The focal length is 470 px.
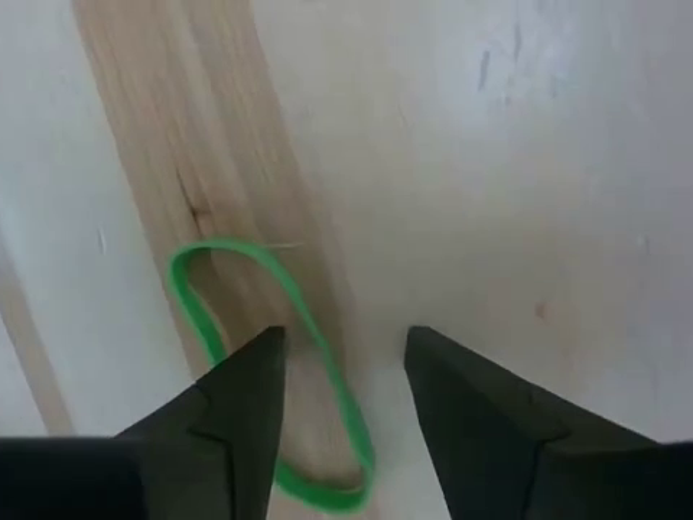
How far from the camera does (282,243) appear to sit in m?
0.09

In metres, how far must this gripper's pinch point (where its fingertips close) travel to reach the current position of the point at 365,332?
0.01

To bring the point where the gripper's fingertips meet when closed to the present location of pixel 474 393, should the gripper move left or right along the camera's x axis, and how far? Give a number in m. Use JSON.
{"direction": "right", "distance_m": 0.019}

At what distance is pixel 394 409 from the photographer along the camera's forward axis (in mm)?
99

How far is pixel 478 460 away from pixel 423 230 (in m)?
0.04

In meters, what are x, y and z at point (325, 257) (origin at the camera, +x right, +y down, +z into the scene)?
(-0.004, 0.000, 0.092)

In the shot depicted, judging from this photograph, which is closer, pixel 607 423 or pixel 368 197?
pixel 607 423

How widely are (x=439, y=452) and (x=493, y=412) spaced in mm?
24

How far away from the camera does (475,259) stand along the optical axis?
93 millimetres

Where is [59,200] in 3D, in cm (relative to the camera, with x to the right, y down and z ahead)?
(-5.7, -1.2, 8.8)

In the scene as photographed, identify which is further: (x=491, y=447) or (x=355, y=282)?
(x=355, y=282)

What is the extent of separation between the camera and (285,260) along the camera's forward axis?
0.09 m

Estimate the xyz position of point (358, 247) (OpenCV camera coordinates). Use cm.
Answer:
(0.2, -0.2, 9.2)

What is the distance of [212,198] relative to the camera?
89 millimetres

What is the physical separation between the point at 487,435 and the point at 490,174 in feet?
0.15

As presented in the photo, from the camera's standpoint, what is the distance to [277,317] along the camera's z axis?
0.09 m

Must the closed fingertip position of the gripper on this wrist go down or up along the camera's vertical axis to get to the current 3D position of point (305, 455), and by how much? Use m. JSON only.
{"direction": "down", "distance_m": 0.023}

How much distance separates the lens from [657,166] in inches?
3.52

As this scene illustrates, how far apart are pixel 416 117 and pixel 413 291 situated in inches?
1.28

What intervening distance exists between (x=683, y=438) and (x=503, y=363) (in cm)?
4.1

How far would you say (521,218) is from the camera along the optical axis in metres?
0.09

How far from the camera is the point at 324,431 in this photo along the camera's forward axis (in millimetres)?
100

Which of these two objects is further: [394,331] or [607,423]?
[394,331]

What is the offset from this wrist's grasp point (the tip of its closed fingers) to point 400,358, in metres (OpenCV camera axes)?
(0.010, 0.001, -0.013)

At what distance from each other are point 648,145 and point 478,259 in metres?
0.04
